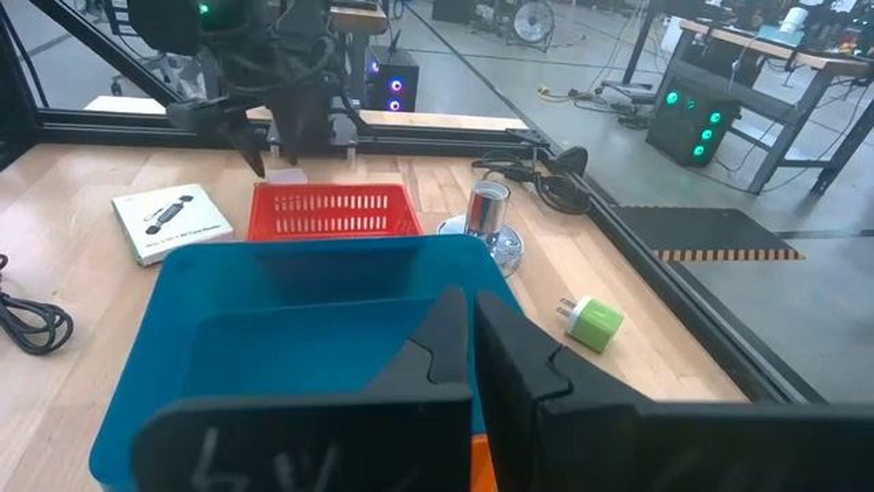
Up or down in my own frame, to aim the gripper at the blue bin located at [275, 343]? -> down
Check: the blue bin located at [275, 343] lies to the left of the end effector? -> yes
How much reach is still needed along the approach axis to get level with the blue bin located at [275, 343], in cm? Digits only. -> 20.9
